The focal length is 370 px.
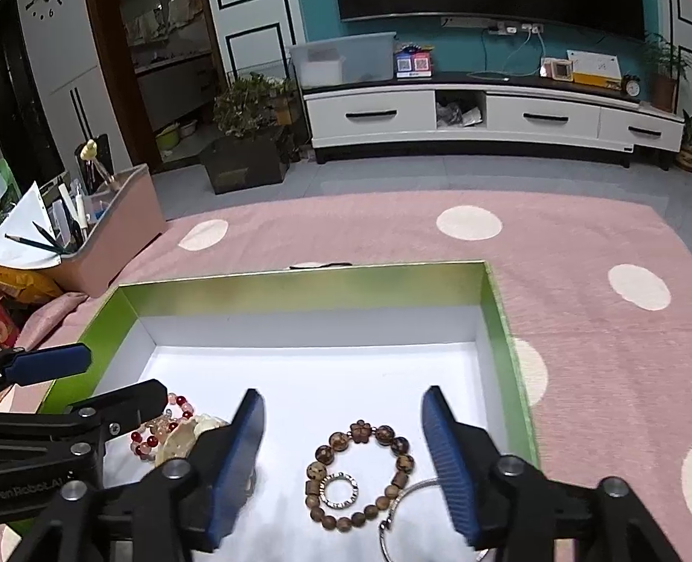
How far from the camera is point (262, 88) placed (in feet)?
5.526

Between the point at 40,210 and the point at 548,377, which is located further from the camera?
the point at 40,210

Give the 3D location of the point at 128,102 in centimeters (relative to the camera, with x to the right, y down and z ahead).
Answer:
(-153.4, -129.0, 208.6)

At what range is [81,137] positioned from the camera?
2158 millimetres

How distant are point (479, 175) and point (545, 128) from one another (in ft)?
1.488

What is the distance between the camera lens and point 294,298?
0.248 meters

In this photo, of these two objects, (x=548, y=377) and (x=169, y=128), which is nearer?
(x=548, y=377)

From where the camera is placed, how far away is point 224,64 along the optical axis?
1781 mm

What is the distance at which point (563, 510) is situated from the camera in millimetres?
60

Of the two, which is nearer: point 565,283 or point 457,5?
point 565,283

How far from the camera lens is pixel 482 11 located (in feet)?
4.573

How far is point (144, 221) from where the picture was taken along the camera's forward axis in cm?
46.0

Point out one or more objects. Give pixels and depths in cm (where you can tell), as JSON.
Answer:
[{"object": "silver bangle", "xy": [429, 538]}, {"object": "box", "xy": [499, 332], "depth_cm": 18.4}, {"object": "brown bead bracelet", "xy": [360, 477]}]

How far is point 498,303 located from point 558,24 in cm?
203.1

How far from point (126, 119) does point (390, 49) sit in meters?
1.870

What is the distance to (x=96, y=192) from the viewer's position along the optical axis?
1.454ft

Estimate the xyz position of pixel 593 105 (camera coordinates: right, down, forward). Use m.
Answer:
(1.185, -0.862, 1.346)

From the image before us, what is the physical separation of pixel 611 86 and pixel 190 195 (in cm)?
239.4
